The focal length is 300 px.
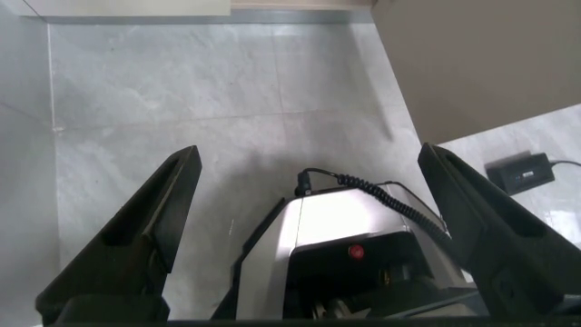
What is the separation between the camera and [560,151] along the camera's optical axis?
1.030 meters

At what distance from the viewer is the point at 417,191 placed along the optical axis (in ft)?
2.870

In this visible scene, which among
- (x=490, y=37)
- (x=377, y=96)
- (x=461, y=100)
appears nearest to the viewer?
(x=490, y=37)

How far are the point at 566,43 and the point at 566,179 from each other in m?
0.882

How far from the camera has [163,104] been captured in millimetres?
753

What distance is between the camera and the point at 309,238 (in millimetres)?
539

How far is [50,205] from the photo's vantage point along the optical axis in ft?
2.123

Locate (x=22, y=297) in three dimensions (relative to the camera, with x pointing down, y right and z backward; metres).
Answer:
(0.234, -0.488, -0.542)

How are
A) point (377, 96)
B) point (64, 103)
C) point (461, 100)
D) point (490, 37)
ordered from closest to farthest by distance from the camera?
point (490, 37) < point (461, 100) < point (64, 103) < point (377, 96)

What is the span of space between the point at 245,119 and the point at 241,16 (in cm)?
26.1

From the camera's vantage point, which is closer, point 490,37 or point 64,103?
point 490,37

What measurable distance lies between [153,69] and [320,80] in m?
0.451

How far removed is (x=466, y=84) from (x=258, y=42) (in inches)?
21.28

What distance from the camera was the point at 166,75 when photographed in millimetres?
762

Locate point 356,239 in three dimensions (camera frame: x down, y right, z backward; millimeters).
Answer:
(130, 131, -556)

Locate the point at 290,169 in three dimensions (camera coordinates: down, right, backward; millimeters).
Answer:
(-2, 8, -808)

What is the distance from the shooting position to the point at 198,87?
0.778 meters

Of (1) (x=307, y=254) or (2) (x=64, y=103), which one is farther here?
(2) (x=64, y=103)

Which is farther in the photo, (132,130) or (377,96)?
(377,96)

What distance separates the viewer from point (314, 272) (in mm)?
537

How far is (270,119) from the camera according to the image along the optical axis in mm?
812

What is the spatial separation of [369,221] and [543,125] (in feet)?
3.019

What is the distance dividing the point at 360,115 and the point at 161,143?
0.559 meters
